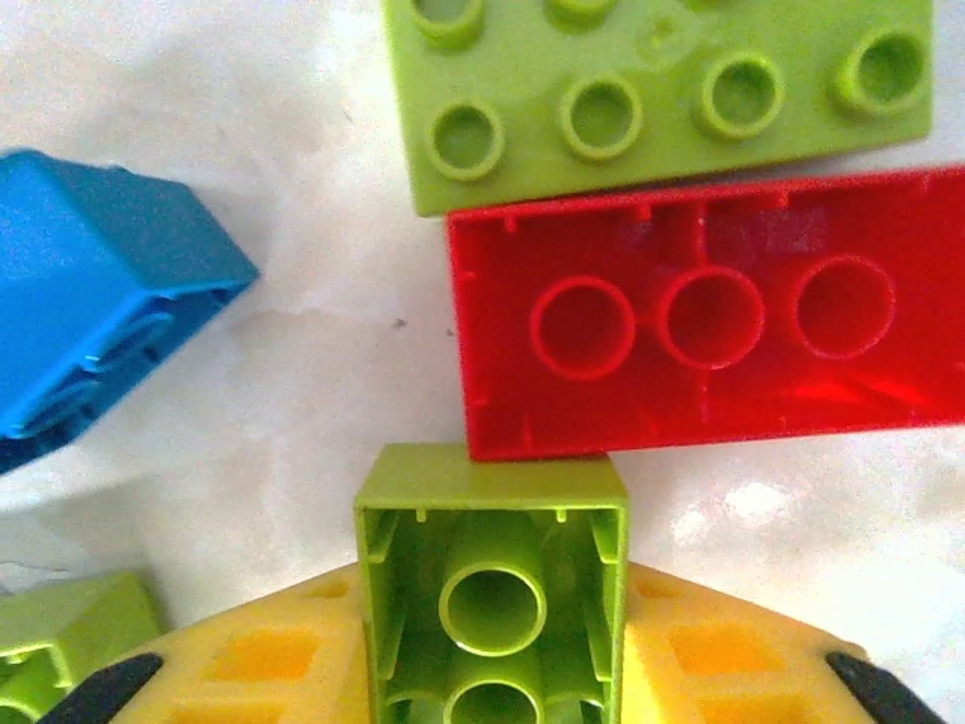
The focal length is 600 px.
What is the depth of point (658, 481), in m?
0.100
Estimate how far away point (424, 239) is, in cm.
9.4
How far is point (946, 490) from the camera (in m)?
0.098
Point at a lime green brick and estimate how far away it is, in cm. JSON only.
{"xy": [62, 629], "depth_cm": 8.8}
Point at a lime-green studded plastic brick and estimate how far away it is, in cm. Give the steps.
Pixel: (534, 98)
Edges: (400, 107), (929, 107)
Apparent span = 929 - 400 = 529 px
Physical span: about 6.1 cm
Distance from the camera = focal length * physical span / apparent span = 600 * 6.1 / 529 = 6.9 cm
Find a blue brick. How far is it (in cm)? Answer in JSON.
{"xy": [118, 264], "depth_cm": 6.5}
